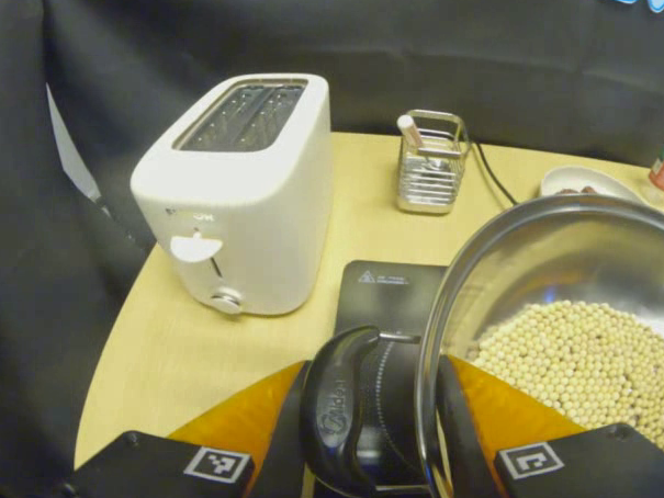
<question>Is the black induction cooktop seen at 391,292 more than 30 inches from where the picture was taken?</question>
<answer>no</answer>
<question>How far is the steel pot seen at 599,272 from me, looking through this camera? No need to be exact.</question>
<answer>approx. 8 inches</answer>
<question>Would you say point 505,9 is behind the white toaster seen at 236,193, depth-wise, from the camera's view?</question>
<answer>yes</answer>
